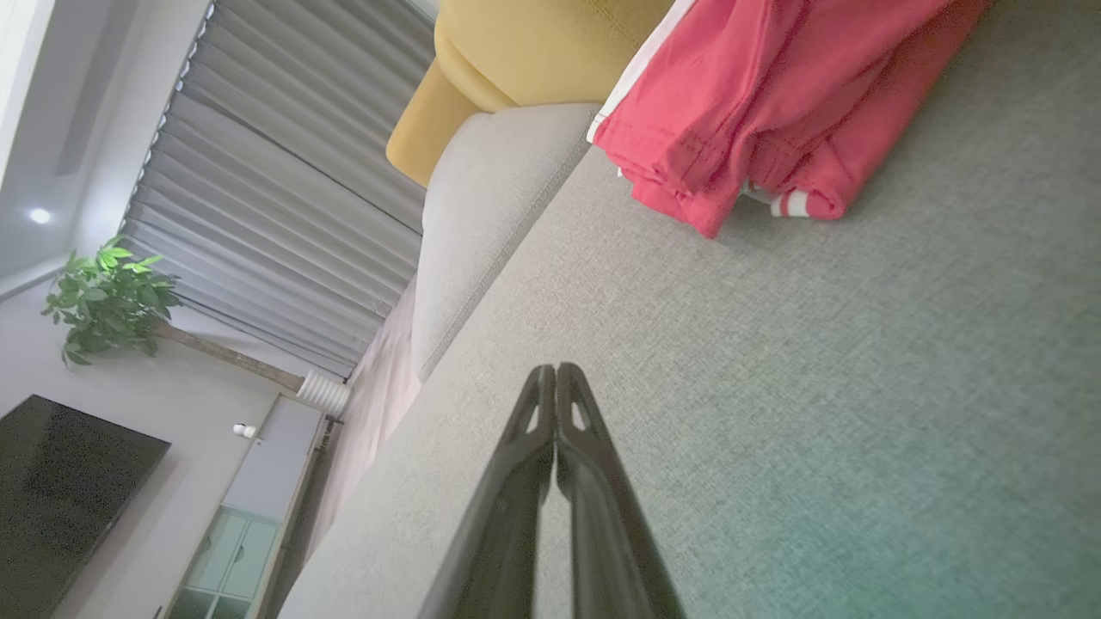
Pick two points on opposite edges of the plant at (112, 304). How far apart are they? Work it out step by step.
True size ≈ 68.4 cm
Edges: (93, 256), (130, 349)
Size in the image = √((130 - 93)² + (349 - 256)²) = 100 px
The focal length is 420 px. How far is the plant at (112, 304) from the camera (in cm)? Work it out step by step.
Distance from the camera = focal length · true size / size in the image = 420 · 68.4 / 100 = 287.3 cm
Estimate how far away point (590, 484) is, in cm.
7.0
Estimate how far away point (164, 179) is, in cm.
312.2
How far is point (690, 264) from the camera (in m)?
0.201
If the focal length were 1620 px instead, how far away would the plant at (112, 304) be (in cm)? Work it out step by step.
Distance from the camera = focal length · true size / size in the image = 1620 · 68.4 / 100 = 1108.1 cm
